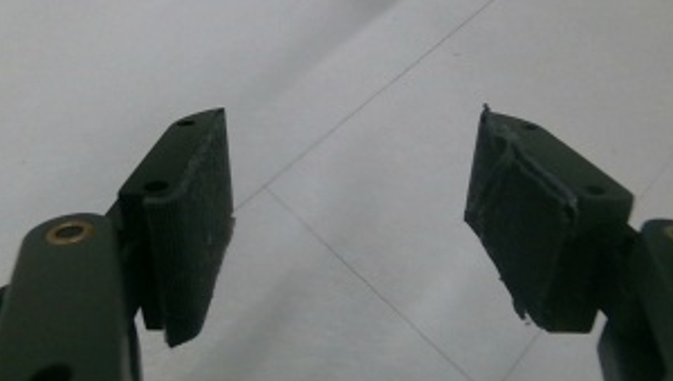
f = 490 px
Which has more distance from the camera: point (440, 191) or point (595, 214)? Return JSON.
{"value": "point (440, 191)"}
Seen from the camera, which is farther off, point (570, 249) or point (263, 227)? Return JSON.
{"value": "point (263, 227)"}
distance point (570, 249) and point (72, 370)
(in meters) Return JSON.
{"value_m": 0.073}
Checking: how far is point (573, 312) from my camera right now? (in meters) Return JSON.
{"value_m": 0.085}
